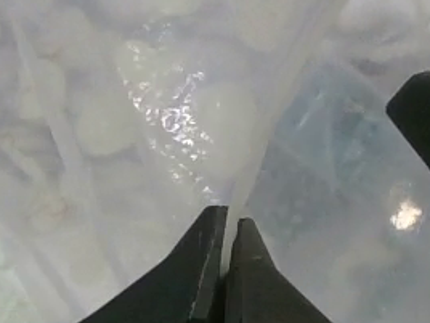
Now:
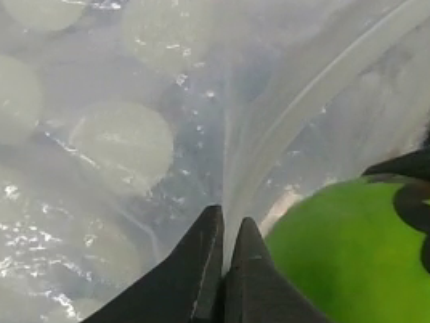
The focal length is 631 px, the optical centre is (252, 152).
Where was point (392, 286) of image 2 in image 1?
out of view
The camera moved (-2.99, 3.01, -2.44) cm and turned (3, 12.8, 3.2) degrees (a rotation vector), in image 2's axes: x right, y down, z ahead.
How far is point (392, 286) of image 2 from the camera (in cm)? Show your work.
In image 1: out of view, so can't triangulate
Depth by eye ≈ 14.0 cm
